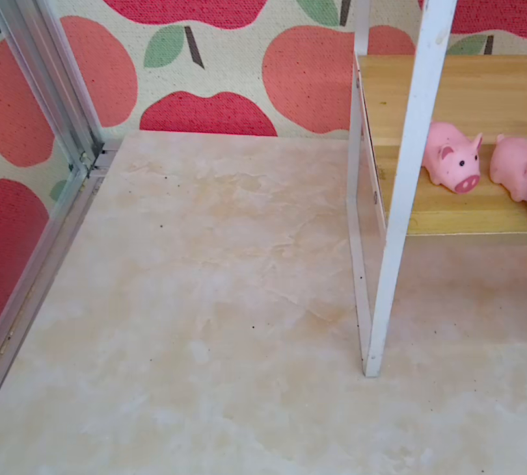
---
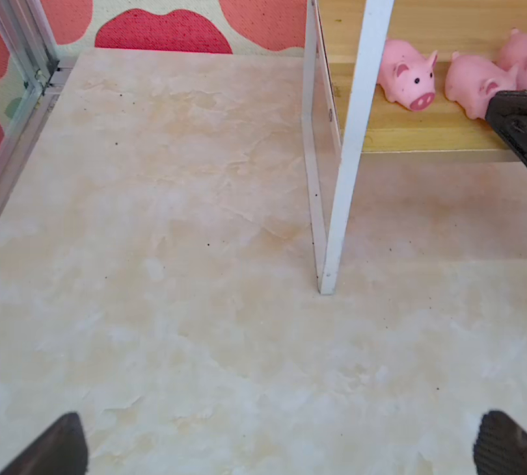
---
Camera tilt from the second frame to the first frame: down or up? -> Up.
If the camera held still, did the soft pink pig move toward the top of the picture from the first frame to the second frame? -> Yes.
